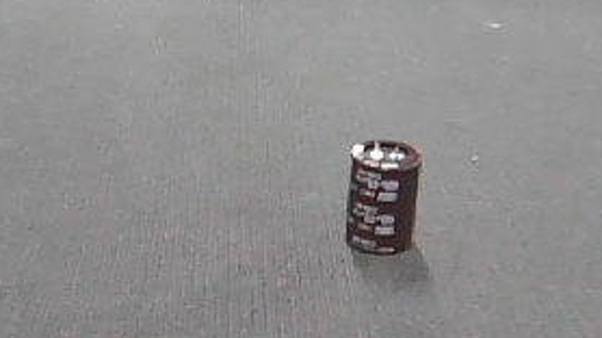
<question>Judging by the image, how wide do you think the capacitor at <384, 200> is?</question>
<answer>1.1 in</answer>
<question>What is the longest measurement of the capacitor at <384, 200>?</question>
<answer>1.9 in</answer>
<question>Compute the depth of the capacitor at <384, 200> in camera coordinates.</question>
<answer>17.7 in</answer>
